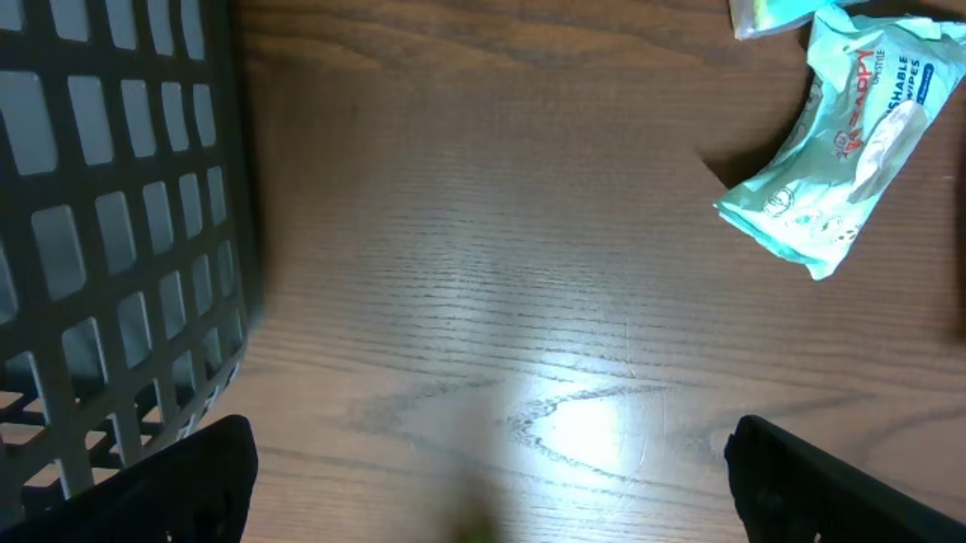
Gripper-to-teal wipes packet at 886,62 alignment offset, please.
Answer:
Approximately 163 mm to the right and 62 mm up.
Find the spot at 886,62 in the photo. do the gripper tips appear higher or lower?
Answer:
The gripper tips are lower in the photo.
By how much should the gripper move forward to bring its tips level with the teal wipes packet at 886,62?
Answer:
The teal wipes packet at 886,62 is 144 mm ahead.
